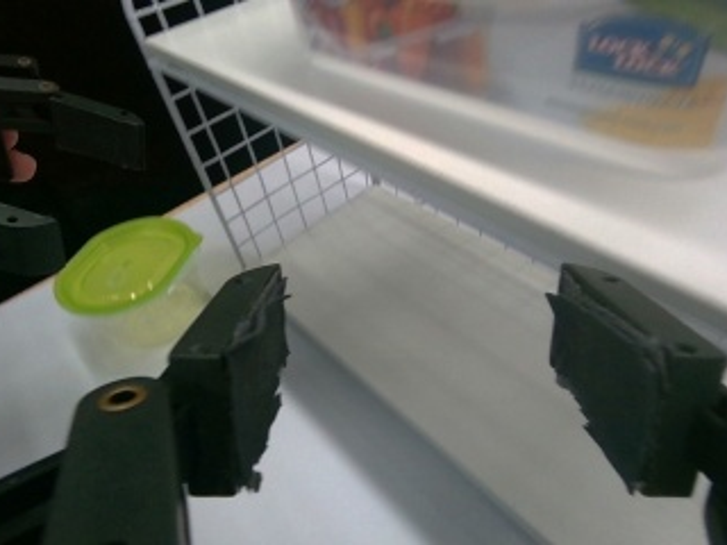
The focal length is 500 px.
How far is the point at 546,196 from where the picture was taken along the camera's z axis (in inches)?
5.18

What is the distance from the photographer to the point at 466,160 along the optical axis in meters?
0.149

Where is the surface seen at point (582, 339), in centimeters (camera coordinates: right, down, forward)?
(4.0, 1.2, 8.8)

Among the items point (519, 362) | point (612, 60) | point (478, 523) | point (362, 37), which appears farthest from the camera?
point (519, 362)

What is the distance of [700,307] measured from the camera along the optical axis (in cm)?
10.2

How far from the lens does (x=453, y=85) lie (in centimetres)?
16.5

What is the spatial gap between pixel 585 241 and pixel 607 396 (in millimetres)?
48

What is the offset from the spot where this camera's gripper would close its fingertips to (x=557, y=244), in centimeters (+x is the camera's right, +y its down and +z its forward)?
(3.7, -1.4, 1.3)

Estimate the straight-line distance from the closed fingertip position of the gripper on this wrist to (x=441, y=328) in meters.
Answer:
0.235

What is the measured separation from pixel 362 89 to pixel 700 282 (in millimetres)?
139

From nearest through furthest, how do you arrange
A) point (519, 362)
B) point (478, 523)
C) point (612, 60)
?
point (612, 60)
point (478, 523)
point (519, 362)

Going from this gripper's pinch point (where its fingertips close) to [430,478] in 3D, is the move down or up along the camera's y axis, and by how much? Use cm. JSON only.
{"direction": "down", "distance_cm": 11.4}

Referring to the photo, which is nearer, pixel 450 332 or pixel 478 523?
pixel 478 523

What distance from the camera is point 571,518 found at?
9.64 inches

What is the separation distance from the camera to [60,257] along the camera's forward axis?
179 millimetres

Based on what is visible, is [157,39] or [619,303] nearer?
[619,303]

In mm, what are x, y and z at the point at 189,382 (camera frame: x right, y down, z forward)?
(-22, 14, 64)

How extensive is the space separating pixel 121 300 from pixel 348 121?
0.254m

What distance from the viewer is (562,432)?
27.6cm

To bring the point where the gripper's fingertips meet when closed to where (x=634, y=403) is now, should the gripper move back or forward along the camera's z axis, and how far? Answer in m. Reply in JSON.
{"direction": "back", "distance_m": 0.037}

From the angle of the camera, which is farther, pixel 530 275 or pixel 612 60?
pixel 530 275

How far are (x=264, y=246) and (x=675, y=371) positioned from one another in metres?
0.413

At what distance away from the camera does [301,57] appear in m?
0.232

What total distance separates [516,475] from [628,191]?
0.622 feet

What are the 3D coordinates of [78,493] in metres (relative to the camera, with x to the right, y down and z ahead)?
(-0.026, 0.020, 0.046)

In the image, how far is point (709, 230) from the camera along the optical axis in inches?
4.51

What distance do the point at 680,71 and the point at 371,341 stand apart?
0.258 metres
